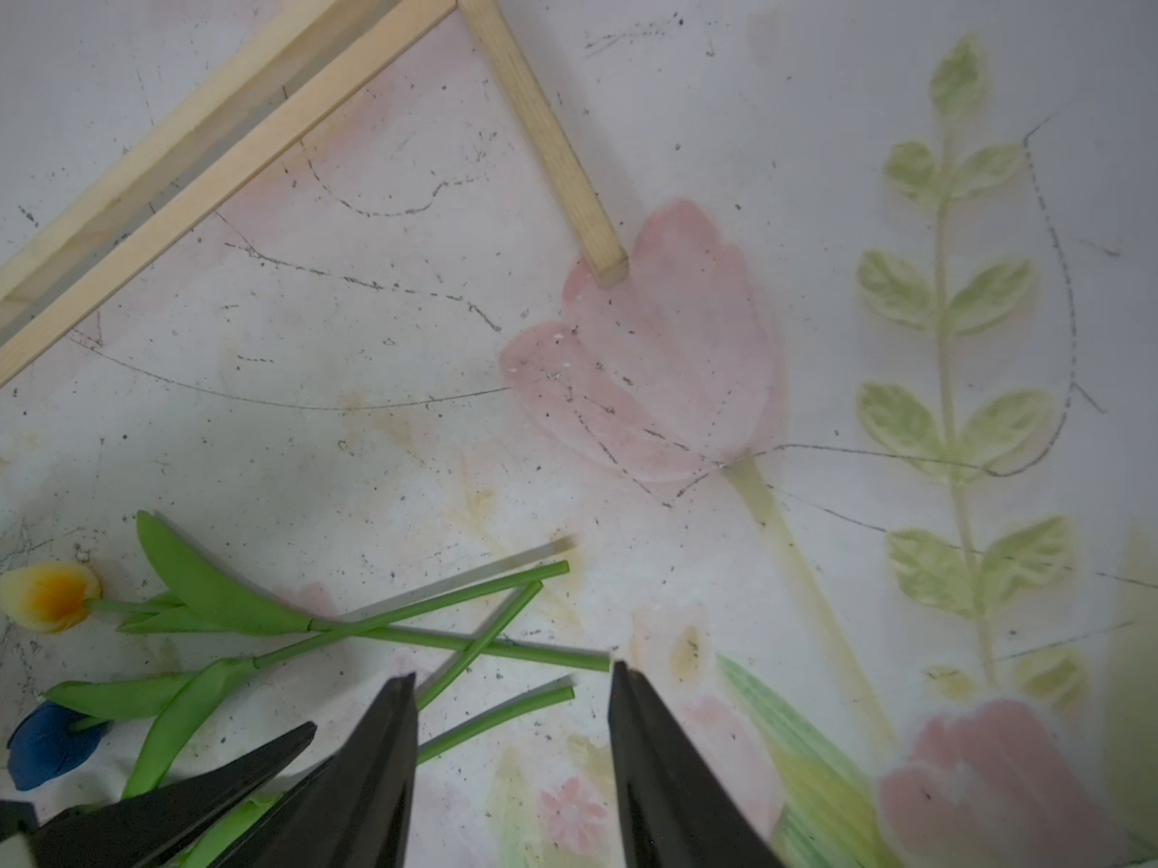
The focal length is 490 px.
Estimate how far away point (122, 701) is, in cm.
25.0
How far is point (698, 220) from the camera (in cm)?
19.1
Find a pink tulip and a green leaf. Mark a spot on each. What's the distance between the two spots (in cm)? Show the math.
Pink tulip: at (643, 377), depth ≈ 19.7 cm
Green leaf: at (899, 294), depth ≈ 17.4 cm
Difference across the image ≈ 9.0 cm
Depth difference = 19.7 - 17.4 = 2.3 cm
Straight-line distance = √(difference across the image² + depth difference²) = √(9.0² + 2.3²) = 9.3 cm
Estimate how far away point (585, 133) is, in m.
0.202
